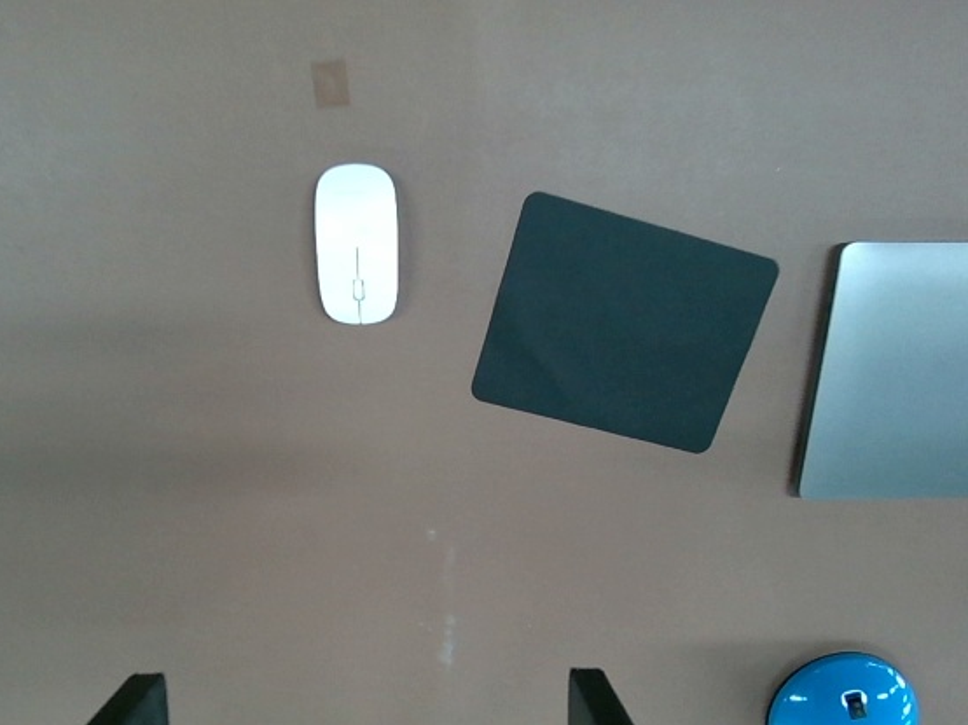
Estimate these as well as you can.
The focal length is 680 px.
Looking at this photo, what's the depth of the mouse seen at (x=357, y=196), in cm? Answer in a sentence.
The mouse seen at (x=357, y=196) appears at a camera distance of 48.3 cm.
Along its longest axis, how long is the mouse seen at (x=357, y=196), in cm? Answer in a sentence.
Judging from the image, the mouse seen at (x=357, y=196) is about 11.4 cm long.
Determine whether the mouse seen at (x=357, y=196) is wider than 12 cm.
no
